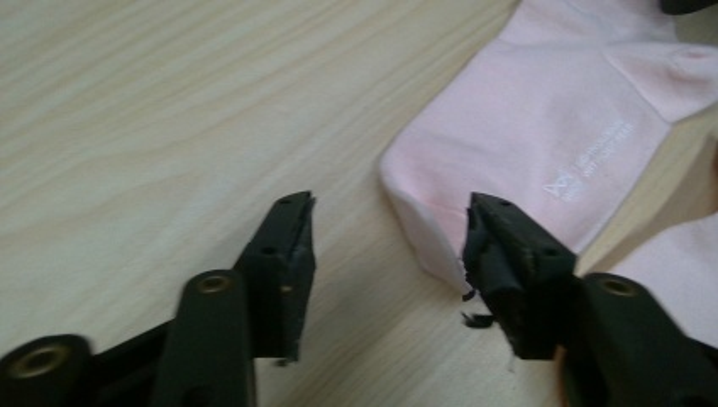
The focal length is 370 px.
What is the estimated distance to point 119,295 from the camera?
0.377 ft

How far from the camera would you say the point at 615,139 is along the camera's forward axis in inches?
6.16

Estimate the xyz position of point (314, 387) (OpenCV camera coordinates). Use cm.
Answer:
(-1.4, 5.7, 11.3)

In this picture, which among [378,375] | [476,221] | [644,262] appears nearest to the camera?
[476,221]

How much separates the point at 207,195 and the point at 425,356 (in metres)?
0.09

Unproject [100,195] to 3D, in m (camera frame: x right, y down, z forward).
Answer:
(-0.088, -0.003, 0.124)

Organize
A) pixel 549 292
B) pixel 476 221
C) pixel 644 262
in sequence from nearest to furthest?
pixel 549 292, pixel 476 221, pixel 644 262

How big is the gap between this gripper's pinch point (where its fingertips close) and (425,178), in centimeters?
2.7

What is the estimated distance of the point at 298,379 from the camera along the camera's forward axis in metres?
0.11

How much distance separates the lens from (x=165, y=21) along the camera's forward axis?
151 millimetres

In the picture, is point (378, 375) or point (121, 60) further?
point (121, 60)

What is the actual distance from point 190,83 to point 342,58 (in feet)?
0.20

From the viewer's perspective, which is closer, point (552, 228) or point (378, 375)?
point (378, 375)

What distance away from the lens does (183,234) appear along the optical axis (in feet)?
0.40

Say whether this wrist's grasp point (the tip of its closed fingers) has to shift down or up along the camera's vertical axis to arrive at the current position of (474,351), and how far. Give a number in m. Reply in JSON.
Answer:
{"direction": "down", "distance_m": 0.042}

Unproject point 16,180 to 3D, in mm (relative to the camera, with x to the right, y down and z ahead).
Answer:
(-116, -8, 123)

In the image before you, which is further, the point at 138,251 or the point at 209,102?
the point at 209,102

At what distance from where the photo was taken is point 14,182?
0.12 m

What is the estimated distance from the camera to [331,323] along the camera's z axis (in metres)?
0.12

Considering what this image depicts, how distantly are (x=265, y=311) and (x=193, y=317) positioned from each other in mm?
15

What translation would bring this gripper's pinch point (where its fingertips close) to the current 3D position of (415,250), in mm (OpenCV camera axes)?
(10, 9, 17)

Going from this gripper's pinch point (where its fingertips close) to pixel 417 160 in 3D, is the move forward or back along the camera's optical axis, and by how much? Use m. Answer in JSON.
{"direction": "forward", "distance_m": 0.026}

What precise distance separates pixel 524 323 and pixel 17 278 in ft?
0.47

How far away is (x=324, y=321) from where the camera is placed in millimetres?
119

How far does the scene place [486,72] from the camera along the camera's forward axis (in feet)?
0.52

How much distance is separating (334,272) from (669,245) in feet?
0.41

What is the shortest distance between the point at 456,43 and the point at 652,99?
9.2cm
